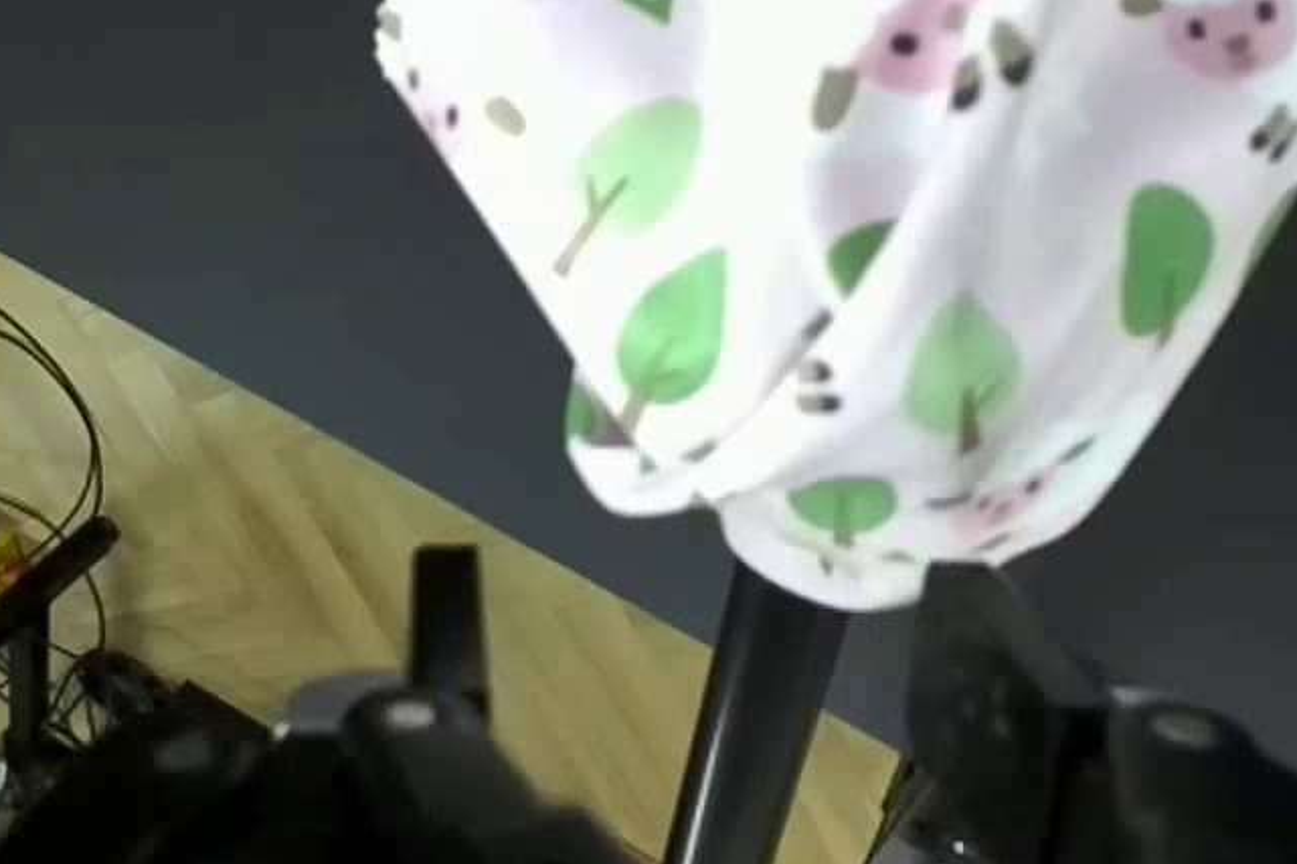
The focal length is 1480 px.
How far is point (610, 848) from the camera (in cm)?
10.0
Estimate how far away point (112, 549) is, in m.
2.225
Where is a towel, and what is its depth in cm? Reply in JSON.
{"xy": [935, 183], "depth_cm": 14.9}
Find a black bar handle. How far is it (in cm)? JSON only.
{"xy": [753, 747], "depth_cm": 26.4}
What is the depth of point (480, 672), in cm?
13.7
